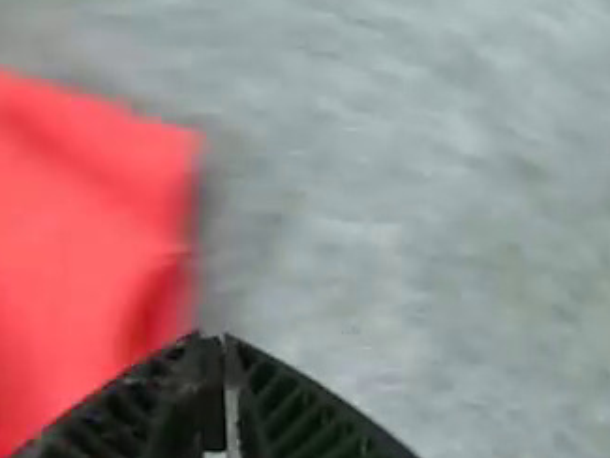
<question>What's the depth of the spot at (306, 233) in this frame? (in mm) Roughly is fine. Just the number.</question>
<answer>235</answer>
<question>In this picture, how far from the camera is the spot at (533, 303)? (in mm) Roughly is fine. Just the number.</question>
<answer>251</answer>
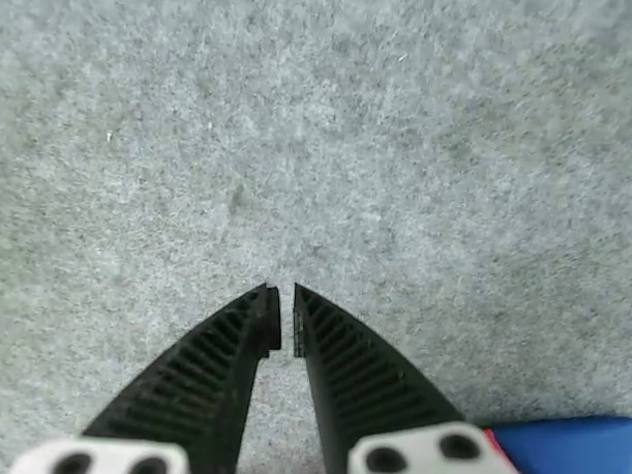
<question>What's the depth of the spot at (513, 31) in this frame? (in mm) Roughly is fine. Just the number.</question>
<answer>160</answer>
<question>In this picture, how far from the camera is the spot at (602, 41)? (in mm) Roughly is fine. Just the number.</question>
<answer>161</answer>
